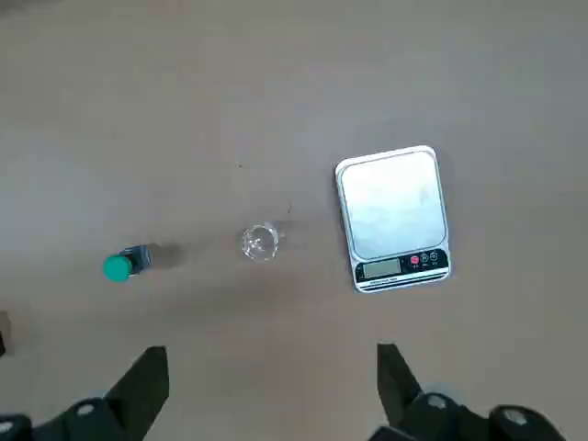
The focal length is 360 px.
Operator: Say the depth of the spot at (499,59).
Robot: It's roughly 0.512 meters from the lens.
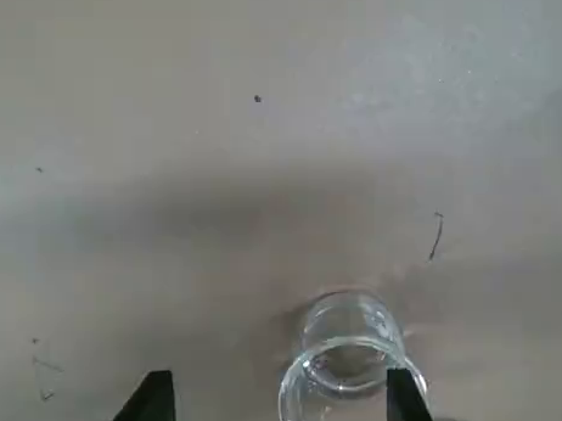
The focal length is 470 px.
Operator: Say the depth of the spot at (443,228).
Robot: It's roughly 0.200 meters from the lens.
